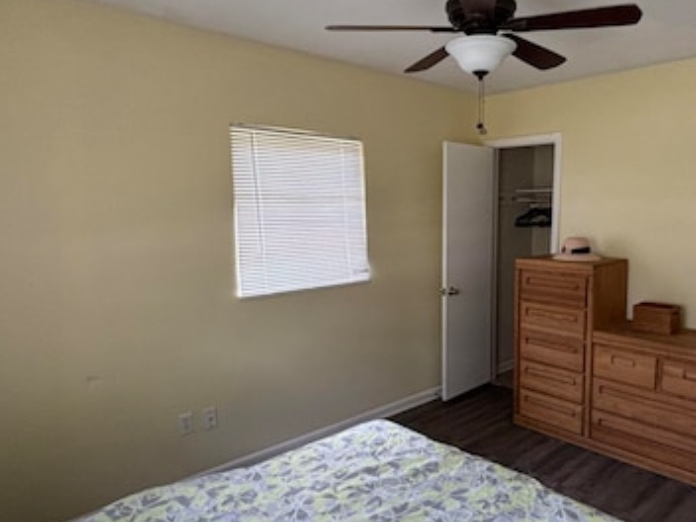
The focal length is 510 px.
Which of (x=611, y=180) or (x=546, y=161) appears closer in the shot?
(x=611, y=180)

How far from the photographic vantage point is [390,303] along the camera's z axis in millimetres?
3745

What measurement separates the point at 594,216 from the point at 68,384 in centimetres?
324

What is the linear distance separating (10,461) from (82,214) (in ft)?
3.64

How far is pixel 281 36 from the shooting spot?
2.95 m

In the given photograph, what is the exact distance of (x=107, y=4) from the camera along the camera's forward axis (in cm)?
264

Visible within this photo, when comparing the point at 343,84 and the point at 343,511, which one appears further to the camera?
the point at 343,84

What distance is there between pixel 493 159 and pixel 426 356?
5.60 ft

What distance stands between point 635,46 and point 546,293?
1582mm

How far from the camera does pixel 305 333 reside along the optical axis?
336cm

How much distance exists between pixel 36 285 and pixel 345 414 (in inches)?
75.8

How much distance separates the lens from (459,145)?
3792 millimetres

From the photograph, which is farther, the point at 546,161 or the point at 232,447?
the point at 546,161

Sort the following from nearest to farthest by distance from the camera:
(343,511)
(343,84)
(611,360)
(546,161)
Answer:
(343,511), (611,360), (343,84), (546,161)

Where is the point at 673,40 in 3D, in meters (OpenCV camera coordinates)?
(1.79, -1.22, 2.53)

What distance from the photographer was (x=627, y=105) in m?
3.16

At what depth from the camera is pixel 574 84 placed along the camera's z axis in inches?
136

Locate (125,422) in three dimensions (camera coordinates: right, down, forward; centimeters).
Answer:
(-105, 80, 279)

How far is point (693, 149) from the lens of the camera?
284 cm

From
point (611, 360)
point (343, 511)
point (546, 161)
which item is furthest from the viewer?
point (546, 161)

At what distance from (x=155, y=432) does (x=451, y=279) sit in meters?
2.18

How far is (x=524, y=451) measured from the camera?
10.1 feet

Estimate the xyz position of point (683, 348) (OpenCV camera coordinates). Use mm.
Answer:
(1869, 490, 2521)
